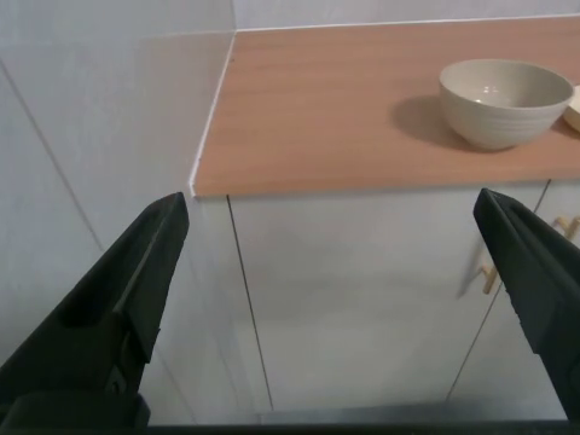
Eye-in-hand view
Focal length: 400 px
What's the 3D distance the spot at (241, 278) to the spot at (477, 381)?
57.0 cm
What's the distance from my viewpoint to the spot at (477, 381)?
78.3 cm
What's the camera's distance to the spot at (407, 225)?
47.7 cm
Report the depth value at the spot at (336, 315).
60.6 cm
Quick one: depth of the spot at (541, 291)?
8.9 cm
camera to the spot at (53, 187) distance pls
19.7 cm
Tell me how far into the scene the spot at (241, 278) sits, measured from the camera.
54.0 cm
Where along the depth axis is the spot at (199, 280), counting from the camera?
44.8 cm
